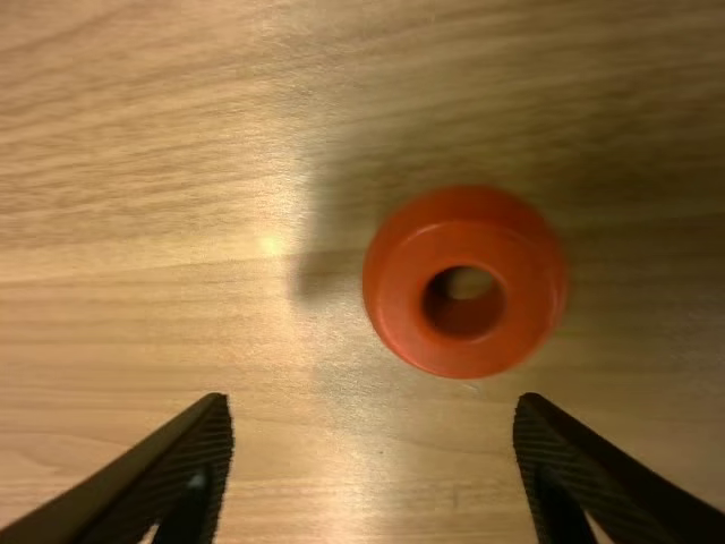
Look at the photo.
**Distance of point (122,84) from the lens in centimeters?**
10.1

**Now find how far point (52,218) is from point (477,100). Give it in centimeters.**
11.4

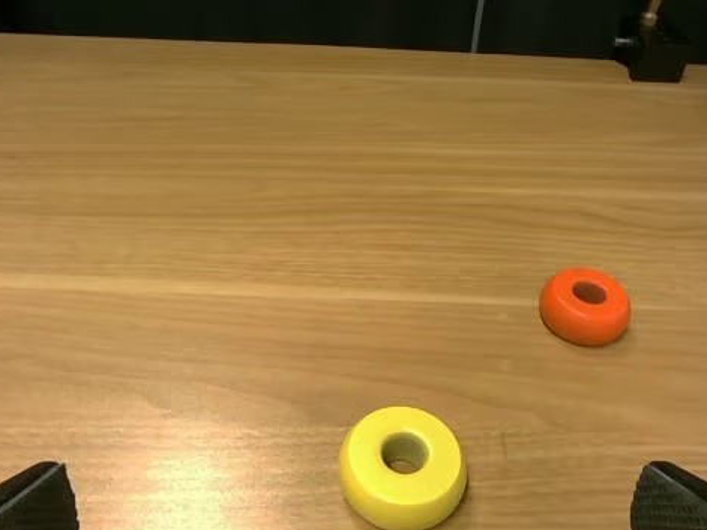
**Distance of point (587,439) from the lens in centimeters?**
24.8

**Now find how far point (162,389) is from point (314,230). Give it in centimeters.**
13.8

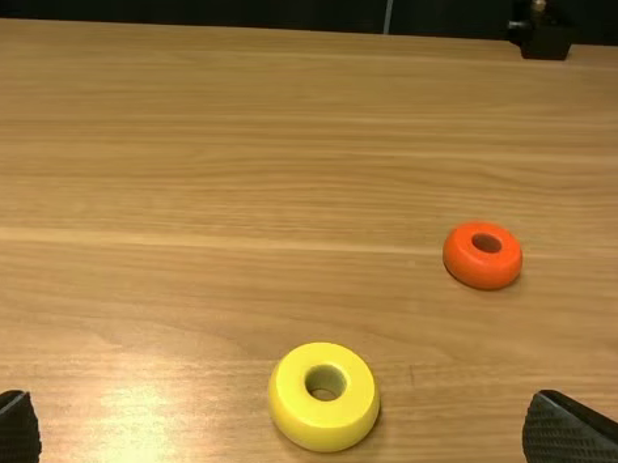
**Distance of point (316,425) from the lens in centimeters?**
20.4

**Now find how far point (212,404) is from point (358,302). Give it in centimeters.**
9.7

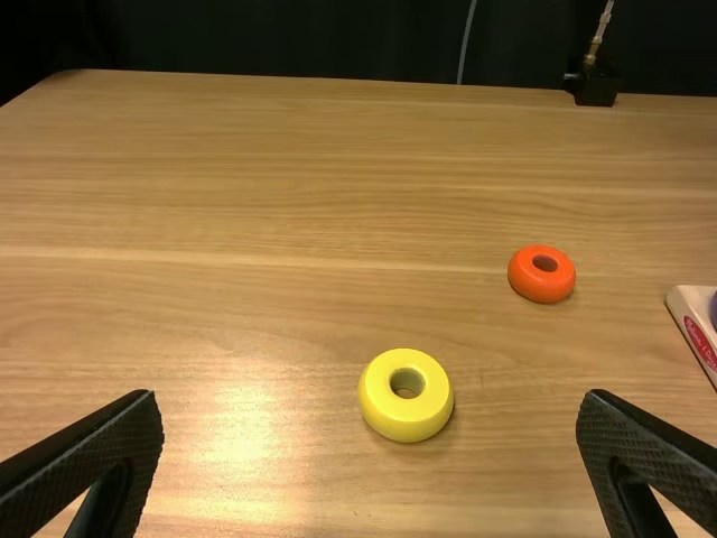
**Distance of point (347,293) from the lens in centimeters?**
29.2

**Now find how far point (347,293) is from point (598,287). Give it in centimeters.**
17.5

